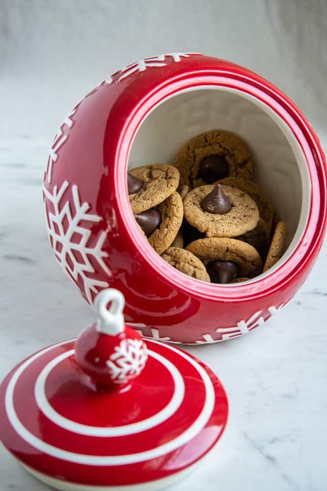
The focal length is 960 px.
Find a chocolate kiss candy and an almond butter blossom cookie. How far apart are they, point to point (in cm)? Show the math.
Chocolate kiss candy: pixel (213, 168), depth: about 73.7 cm
Almond butter blossom cookie: pixel (213, 158), depth: about 73.7 cm
Offset across the image: about 0.8 cm
Depth offset = 73.7 - 73.7 = 0.0 cm
Total distance = sqrt(offset across the image^2 + depth offset^2) = sqrt(0.8^2 + 0.0^2) = 0.8 cm
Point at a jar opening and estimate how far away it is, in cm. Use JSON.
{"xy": [251, 129], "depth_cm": 72.7}
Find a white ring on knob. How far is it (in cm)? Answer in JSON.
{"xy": [111, 314], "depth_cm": 52.1}
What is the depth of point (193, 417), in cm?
52.9
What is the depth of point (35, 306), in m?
0.691
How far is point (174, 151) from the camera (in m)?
0.760
